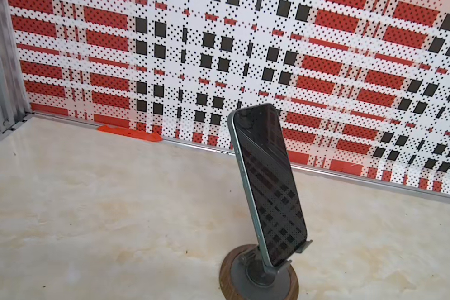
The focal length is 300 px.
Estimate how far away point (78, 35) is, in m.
0.506
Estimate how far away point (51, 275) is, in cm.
31.6
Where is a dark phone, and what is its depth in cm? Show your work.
Location: (253, 122)
Edges: (250, 106), (287, 259)
Span in the image = sqrt((287 - 250)**2 + (259 - 106)**2) = 157 px
True span ~ 14.7 cm
Distance from the camera = focal length * true span / span in the image = 300 * 14.7 / 157 = 28.1 cm
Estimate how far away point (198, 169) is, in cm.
50.7
